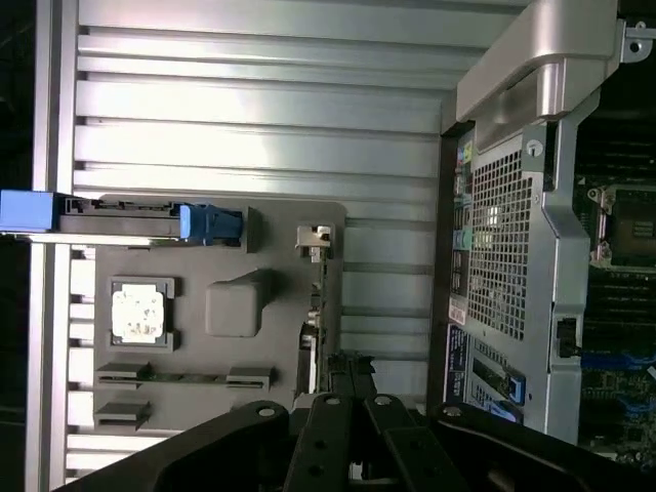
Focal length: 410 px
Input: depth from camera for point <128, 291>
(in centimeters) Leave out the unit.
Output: 34.0
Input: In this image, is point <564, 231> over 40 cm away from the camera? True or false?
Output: False.
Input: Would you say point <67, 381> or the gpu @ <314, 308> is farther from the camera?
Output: point <67, 381>
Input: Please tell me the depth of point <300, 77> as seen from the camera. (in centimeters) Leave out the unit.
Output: 35.7
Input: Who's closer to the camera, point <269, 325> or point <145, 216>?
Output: point <145, 216>
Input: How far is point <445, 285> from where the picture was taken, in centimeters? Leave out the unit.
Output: 34.9
